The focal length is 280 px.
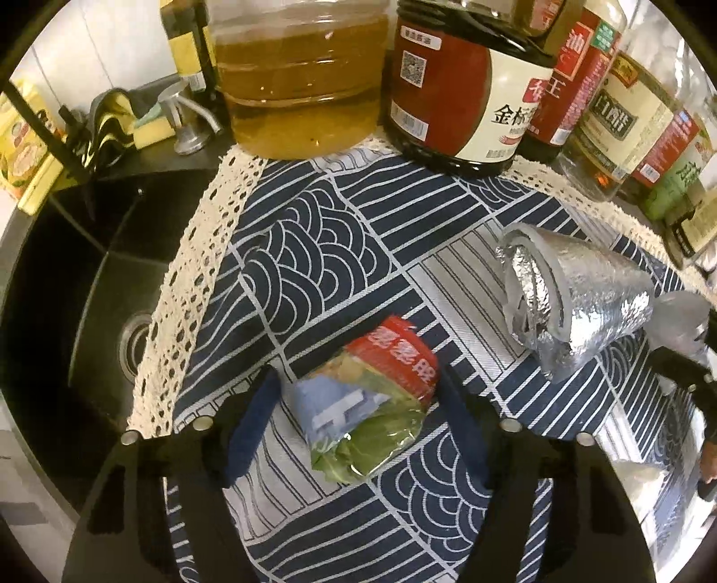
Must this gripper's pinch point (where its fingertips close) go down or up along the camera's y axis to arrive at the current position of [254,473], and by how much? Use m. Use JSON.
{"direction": "down", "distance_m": 0.044}

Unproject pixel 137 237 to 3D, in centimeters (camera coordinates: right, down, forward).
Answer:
(-16.0, -4.5, 14.8)

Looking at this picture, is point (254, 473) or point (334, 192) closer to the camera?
point (254, 473)

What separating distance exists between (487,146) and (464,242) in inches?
2.47

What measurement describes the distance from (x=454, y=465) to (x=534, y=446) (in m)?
0.056

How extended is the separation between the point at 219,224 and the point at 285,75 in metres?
0.096

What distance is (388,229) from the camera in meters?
0.148

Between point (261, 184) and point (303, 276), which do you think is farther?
point (261, 184)

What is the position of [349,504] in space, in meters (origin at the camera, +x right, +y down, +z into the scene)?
(-0.005, 0.093, 0.100)

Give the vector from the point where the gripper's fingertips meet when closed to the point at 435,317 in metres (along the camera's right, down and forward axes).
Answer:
(0.037, -0.026, 0.001)

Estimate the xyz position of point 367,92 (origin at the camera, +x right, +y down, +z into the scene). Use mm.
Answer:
(5, -134, 143)

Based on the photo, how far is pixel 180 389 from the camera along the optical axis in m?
0.112

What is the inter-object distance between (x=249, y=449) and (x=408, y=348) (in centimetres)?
7.3

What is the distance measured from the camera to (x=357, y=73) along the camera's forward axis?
4.97 inches

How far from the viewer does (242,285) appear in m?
0.132

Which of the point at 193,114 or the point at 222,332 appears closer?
the point at 222,332

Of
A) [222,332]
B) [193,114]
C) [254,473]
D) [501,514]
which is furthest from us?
[193,114]

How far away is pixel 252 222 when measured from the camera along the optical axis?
0.147 metres

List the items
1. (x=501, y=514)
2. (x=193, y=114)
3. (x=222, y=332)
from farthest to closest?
(x=193, y=114) > (x=222, y=332) > (x=501, y=514)

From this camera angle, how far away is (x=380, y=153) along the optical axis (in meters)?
0.170

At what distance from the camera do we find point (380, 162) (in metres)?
0.167

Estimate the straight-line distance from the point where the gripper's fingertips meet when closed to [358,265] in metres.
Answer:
0.053

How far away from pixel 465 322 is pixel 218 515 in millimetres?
129

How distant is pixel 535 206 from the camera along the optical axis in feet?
0.528

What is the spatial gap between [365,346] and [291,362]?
35 millimetres

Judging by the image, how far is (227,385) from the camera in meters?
0.114

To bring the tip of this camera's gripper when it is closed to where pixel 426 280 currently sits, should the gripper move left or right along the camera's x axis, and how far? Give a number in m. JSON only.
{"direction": "right", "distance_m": 0.034}
